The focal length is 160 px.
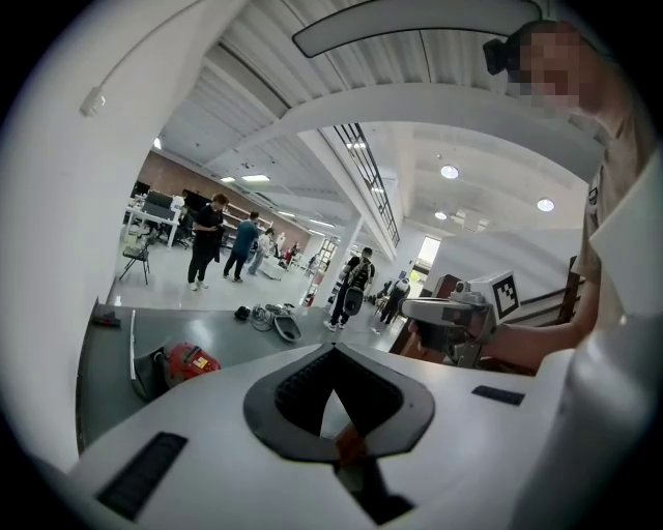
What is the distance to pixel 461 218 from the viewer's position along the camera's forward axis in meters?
5.49

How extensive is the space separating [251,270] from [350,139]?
4442 mm

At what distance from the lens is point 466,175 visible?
3951 mm

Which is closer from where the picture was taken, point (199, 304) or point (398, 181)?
point (199, 304)

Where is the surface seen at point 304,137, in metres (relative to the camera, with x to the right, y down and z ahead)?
(-0.348, -1.640, 1.630)

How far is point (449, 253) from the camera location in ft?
5.76

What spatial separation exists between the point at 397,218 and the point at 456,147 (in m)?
3.91

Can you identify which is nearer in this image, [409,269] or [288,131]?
[288,131]

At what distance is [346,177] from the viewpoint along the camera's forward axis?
2.59m

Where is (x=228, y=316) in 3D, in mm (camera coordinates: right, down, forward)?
(-1308, 633, 1728)

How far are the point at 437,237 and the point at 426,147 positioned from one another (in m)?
4.69

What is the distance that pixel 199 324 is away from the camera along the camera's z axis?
1308 millimetres

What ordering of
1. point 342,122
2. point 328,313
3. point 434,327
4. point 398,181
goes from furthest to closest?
point 398,181, point 328,313, point 342,122, point 434,327

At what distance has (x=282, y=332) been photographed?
6.081 feet

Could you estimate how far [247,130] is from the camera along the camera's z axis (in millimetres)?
2038

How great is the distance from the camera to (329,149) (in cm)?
202.8

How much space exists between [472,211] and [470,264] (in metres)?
6.13

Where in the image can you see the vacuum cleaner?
[188,362]
